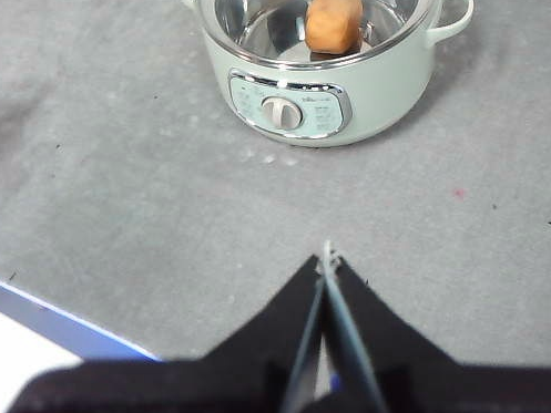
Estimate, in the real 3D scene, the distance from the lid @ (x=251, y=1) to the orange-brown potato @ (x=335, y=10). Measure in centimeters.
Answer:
Approx. 10.5 cm
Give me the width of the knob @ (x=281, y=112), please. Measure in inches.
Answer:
Approx. 1.5 in
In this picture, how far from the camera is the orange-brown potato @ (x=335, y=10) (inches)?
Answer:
Approx. 20.2 in
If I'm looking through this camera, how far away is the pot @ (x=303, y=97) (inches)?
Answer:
Approx. 17.6 in
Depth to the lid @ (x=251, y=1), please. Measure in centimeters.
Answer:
Approx. 55.6 cm
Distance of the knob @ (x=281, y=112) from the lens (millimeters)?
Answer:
Approx. 459 mm
